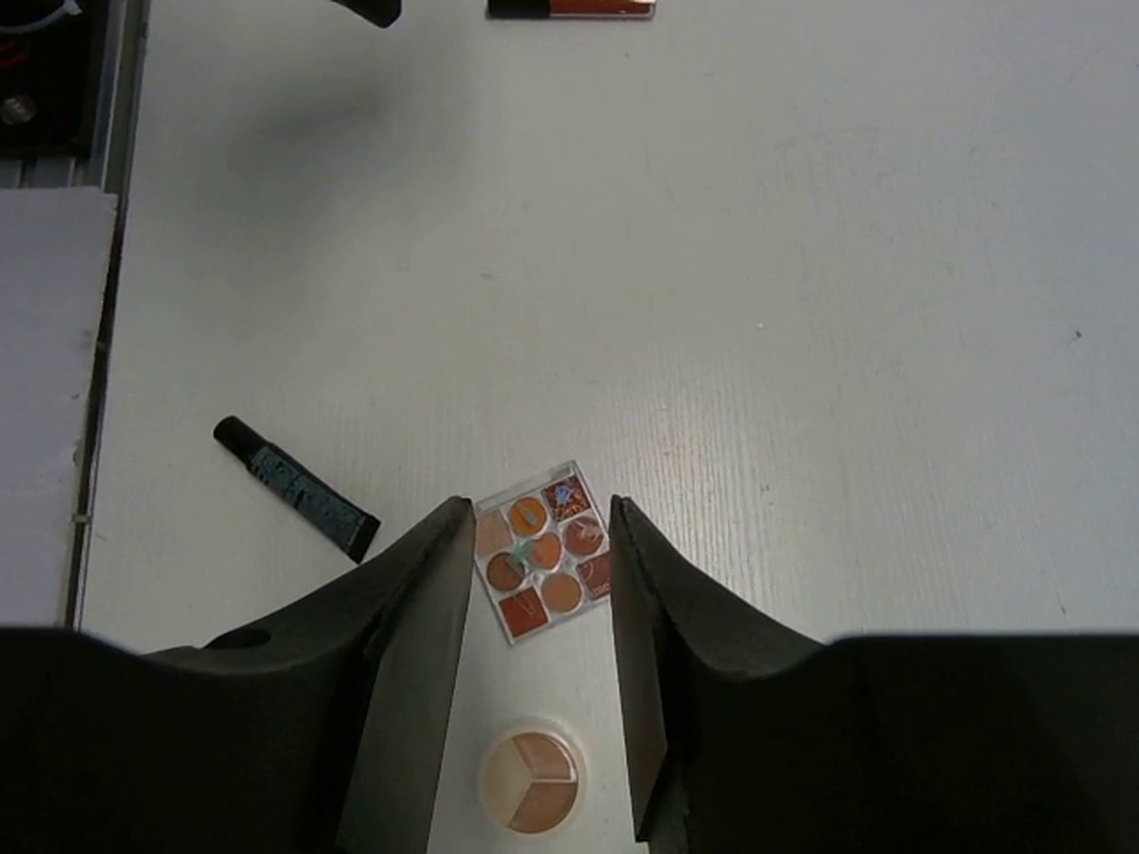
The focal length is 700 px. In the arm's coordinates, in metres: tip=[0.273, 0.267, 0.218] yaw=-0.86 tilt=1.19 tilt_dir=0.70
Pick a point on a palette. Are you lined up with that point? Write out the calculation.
Palette: pixel (540, 532)
Going straight down, the gripper lands at: (539, 591)
Error right in the image: about -0.001 m
Error up in the image: about 0.028 m
Image right, in the arm's axes = (cos(yaw), sin(yaw)) = (cos(-0.86), sin(-0.86)) = (0.652, -0.758)
Image up, in the arm's axes = (-sin(yaw), cos(yaw)) = (0.758, 0.652)
Move = error right * image right + error up * image up = -0.001 * (0.652, -0.758) + 0.028 * (0.758, 0.652) = (0.021, 0.019) m
Target = tip + move = (0.273, 0.267) + (0.021, 0.019) = (0.294, 0.286) m
Length of the move = sqrt(0.021^2 + 0.019^2) = 0.028 m
Lined up (within 0.02 m)? 0.028 >= 0.02, so no
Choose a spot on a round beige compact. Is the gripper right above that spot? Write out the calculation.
Round beige compact: pixel (531, 769)
Going straight down, the gripper lands at: (539, 591)
Error right in the image: about -0.002 m
Error up in the image: about -0.079 m
Image right, in the arm's axes = (cos(yaw), sin(yaw)) = (cos(-0.86), sin(-0.86)) = (0.652, -0.758)
Image up, in the arm's axes = (-sin(yaw), cos(yaw)) = (0.758, 0.652)
Move = error right * image right + error up * image up = -0.002 * (0.652, -0.758) + (-0.079) * (0.758, 0.652) = (-0.061, -0.050) m
Target = tip + move = (0.273, 0.267) + (-0.061, -0.050) = (0.212, 0.217) m
Length of the move = sqrt((-0.061)^2 + (-0.050)^2) = 0.079 m
Lined up (within 0.02 m)? 0.079 >= 0.02, so no
